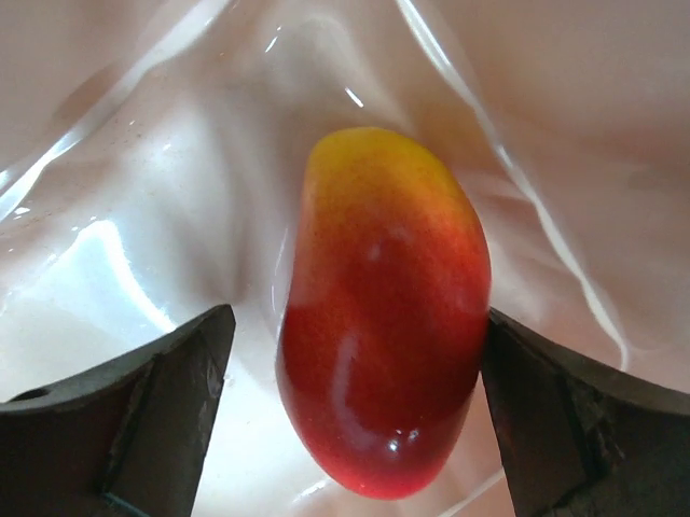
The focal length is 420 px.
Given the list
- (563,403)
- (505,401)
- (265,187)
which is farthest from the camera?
(265,187)

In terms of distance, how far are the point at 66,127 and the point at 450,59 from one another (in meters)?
0.121

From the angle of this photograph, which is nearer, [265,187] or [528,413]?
[528,413]

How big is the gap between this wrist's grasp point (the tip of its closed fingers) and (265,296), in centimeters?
3.6

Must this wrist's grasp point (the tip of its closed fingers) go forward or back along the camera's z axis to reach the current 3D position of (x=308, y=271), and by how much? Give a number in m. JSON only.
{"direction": "back", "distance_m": 0.028}

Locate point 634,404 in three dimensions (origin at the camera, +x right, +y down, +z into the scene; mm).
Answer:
(43, 22, 63)

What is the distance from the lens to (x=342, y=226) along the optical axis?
0.116 metres

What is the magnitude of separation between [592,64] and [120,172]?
0.546ft

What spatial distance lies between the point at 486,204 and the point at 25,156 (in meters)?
0.156

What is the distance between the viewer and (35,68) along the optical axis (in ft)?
0.379

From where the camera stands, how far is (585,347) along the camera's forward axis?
0.207 m

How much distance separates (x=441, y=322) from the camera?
112 millimetres

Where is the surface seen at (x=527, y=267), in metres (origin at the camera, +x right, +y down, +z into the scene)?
(0.078, 0.004, 0.184)

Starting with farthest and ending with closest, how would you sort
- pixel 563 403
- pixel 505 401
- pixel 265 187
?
pixel 265 187
pixel 505 401
pixel 563 403

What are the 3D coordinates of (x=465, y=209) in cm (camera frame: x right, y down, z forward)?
(3.4, -1.5, 12.3)

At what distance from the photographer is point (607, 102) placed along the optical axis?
158 millimetres

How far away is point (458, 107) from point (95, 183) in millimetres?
122

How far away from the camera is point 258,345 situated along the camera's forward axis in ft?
0.558

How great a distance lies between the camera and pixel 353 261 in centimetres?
11.4

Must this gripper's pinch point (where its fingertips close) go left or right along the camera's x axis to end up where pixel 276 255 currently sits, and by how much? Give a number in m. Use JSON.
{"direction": "left", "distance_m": 0.028}

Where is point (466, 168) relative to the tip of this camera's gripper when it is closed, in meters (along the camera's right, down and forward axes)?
(0.042, -0.053, 0.007)

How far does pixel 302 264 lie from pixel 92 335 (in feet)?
0.293

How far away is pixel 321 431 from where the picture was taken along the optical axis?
119 millimetres

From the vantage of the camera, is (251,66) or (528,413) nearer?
(528,413)

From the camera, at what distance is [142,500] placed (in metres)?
0.086

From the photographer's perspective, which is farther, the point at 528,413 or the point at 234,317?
the point at 234,317

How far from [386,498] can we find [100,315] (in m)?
0.116
